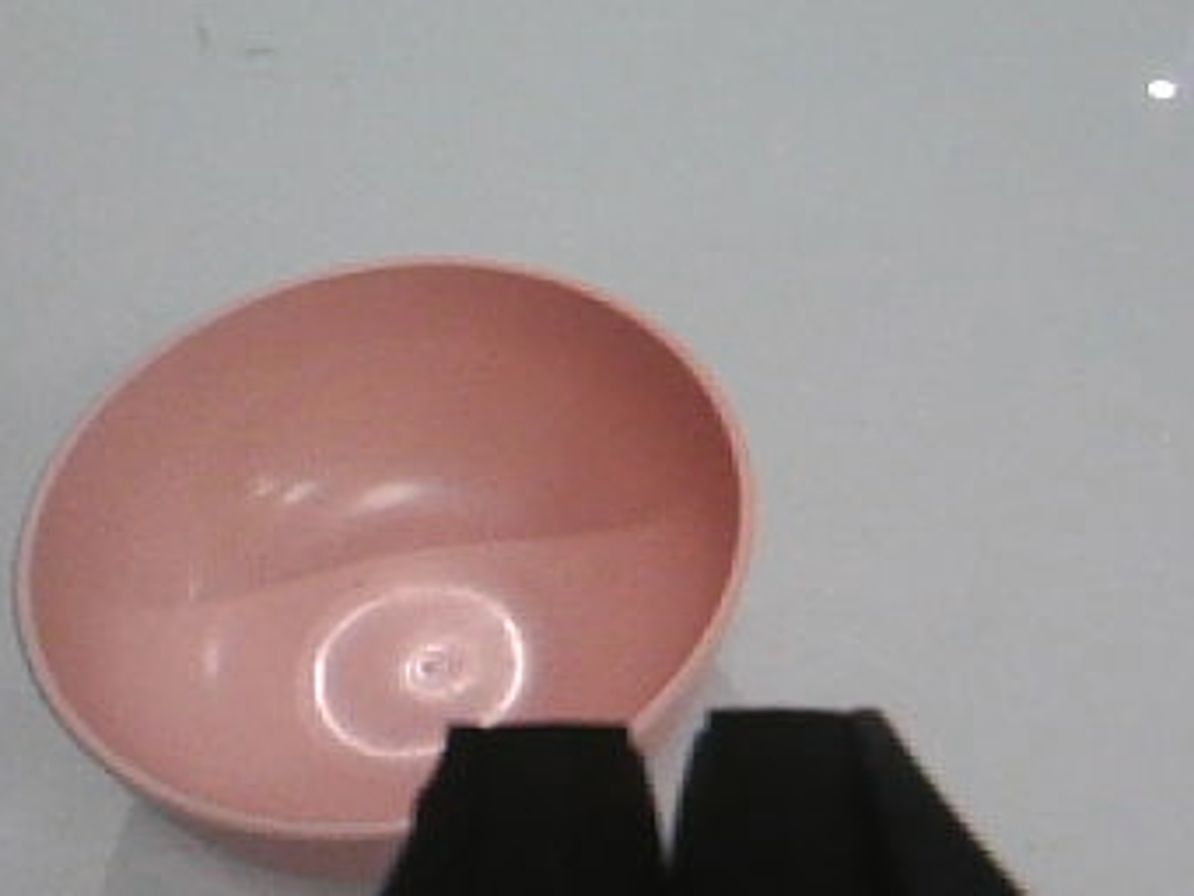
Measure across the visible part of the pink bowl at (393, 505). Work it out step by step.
True span ~ 13.1 cm
Opposite edges: (38, 673), (730, 414)
Apparent span = sqrt((730 - 38)**2 + (673 - 414)**2) = 739 px
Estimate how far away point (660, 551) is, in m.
0.345
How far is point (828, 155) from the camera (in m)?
0.477
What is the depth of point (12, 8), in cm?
54.3
